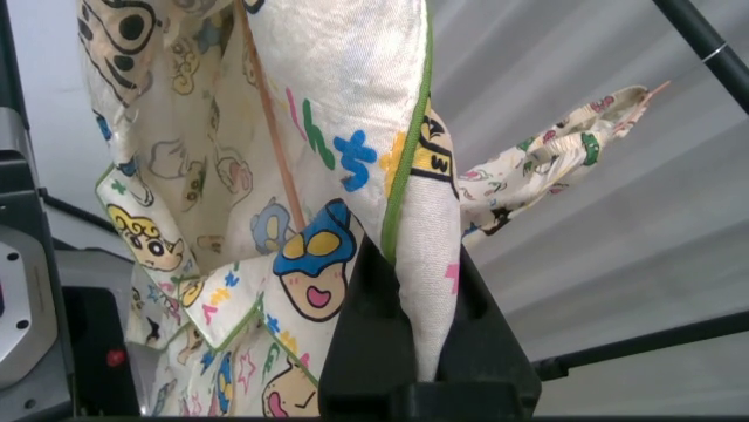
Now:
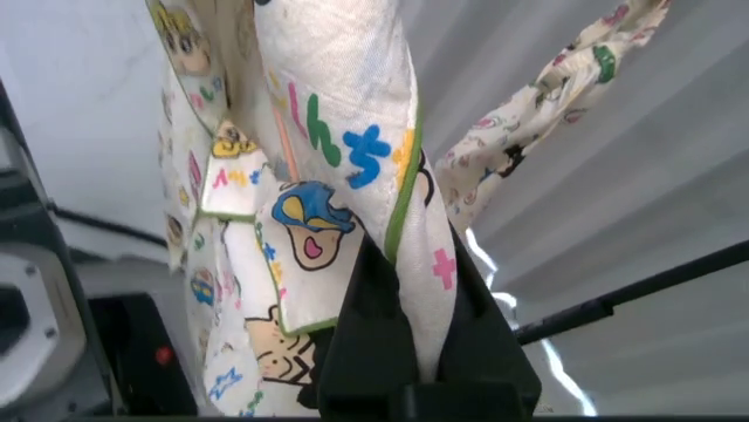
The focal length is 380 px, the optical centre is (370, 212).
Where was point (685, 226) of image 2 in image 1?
[640, 299]
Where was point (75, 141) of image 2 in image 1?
[61, 122]
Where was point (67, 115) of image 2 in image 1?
[57, 95]
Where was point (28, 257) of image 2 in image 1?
[13, 243]
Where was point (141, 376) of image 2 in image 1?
[88, 378]
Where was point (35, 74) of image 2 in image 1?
[32, 49]
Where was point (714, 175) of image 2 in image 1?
[670, 255]
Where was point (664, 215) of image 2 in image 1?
[623, 285]
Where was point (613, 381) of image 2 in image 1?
out of view
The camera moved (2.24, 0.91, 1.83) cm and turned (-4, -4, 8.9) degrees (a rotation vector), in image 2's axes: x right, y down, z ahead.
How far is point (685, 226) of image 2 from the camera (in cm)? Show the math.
Same point in image 1: (640, 299)
Lens distortion: small
Without the rotation = (640, 299) rotated by (4, 4, -8.9) degrees = (688, 229)
Shift in x = 688 - 685 = 3 px, too small to triangulate
Depth ≈ 95.4 cm
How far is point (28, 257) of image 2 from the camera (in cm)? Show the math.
Same point in image 1: (13, 243)
Lens distortion: small
Without the rotation = (13, 243) rotated by (4, 4, -8.9) degrees = (69, 265)
Shift in x = 69 - 28 = 41 px
Pixels from centre = 69 - 370 = -301 px
Depth = (focal length × move right - pixels from centre × move ahead) / shift = (380 × 2.24 - (-301) × 1.83) / 41 = (851.2 - (-550.83)) / 41 = 1402.03 / 41 = 34.2 cm
